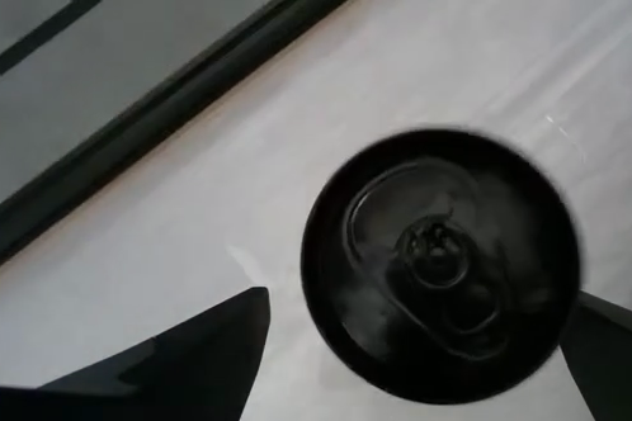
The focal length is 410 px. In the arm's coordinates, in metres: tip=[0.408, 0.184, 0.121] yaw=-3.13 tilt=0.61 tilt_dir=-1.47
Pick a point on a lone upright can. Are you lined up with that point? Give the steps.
Lone upright can: pixel (441, 264)
Spot straight below the gripper: (408, 303)
Offset right in the image ≈ 0.006 m
Offset up in the image ≈ 0.005 m
Image right, in the arm's axes = (cos(yaw), sin(yaw)) = (cos(-3.13), sin(-3.13)) = (-1.000, -0.012)
Image up, in the arm's axes = (-sin(yaw), cos(yaw)) = (0.012, -1.000)
Move = offset right × image right + offset up × image up = 0.006 × (-1.000, -0.012) + 0.005 × (0.012, -1.000) = (-0.006, -0.005) m
Goal = tip + move = (0.408, 0.184) + (-0.006, -0.005) = (0.402, 0.179) m
Distance to move = √((-0.006)² + (-0.005)²) = 0.008 m
Lined up (within 0.02 m)? 0.008 < 0.02, so yes
